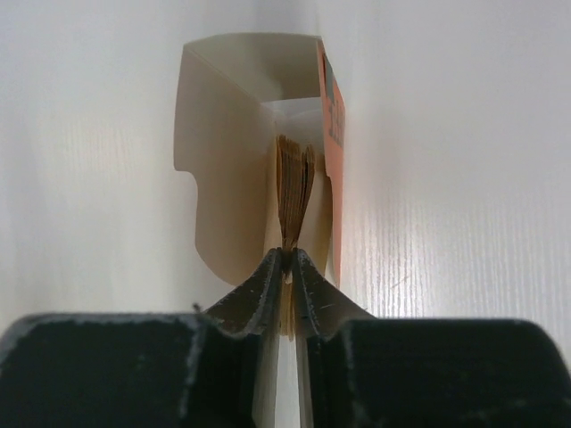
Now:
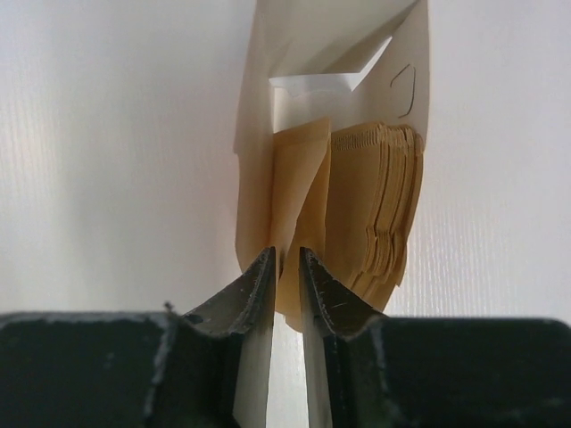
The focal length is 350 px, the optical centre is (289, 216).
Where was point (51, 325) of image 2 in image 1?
on the gripper
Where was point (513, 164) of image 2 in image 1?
[515, 179]
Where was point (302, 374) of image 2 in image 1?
[294, 372]
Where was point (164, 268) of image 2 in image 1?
[176, 267]
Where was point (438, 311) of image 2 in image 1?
hidden
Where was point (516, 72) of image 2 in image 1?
[518, 84]
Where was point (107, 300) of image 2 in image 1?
[131, 290]
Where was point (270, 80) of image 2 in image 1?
[266, 103]
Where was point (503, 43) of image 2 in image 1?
[504, 55]
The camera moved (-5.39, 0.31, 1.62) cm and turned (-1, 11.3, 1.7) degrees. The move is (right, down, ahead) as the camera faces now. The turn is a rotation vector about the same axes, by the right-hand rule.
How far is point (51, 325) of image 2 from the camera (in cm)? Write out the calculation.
Same point in image 1: it moves with the camera, so can't triangulate
Depth by eye ≈ 3.4 cm
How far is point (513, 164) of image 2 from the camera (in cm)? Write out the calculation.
Same point in image 1: (515, 179)
Lens distortion: small
Without the rotation = (515, 179) rotated by (1, -11.3, -1.7) degrees = (426, 172)
Disparity in x = 426 − 513 = -87 px
Pixels from centre = 426 − 289 = 137 px
Depth = (focal length × move right − pixels from centre × move ahead) / disparity = (350 × (-5.39) − 137 × 1.62) / (-87) = (-1886.5 − 221.94) / (-87) = -2108.44 / (-87) = 24.2 cm
